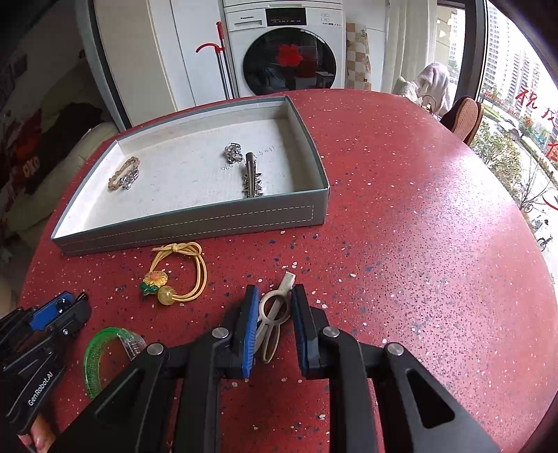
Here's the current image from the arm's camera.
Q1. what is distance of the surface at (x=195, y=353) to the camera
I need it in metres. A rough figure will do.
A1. 0.06

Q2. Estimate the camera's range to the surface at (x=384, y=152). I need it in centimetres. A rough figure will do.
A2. 23

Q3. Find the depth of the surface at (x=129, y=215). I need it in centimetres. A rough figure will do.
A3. 19

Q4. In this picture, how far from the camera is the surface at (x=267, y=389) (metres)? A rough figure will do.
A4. 0.10

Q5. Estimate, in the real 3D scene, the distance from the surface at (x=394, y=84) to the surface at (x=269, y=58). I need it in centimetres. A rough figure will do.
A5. 66

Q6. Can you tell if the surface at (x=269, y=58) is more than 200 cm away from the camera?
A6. no

